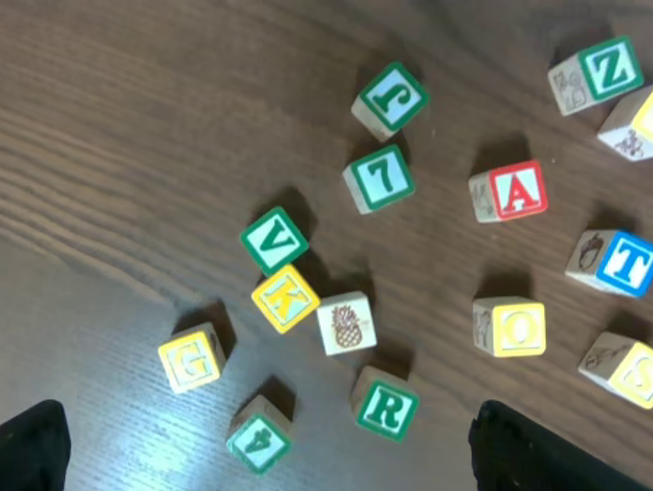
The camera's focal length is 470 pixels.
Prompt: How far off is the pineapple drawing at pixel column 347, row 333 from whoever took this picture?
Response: 27.4 cm.

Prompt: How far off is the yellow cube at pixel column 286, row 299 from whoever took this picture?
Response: 27.4 cm.

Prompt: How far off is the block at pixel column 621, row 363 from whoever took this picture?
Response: 27.0 cm.

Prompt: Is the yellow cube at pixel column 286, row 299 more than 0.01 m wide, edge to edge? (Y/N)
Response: Y.

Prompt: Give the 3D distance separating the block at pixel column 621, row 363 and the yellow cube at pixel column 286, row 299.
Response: 19.7 cm.

